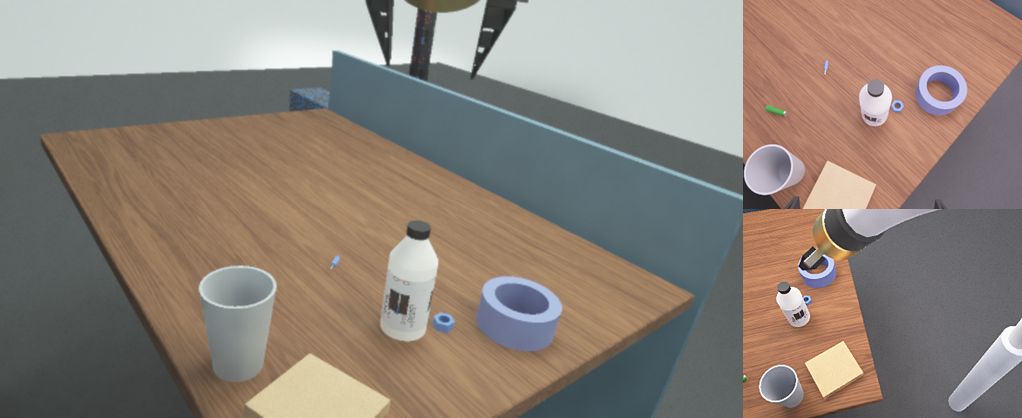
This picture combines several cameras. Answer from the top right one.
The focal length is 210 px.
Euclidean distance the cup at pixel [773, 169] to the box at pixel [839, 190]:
0.147 m
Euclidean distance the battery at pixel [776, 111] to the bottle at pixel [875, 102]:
0.261 m
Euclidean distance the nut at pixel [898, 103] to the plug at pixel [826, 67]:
0.209 m
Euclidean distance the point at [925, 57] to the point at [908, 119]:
0.183 m
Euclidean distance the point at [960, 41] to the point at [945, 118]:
0.230 m
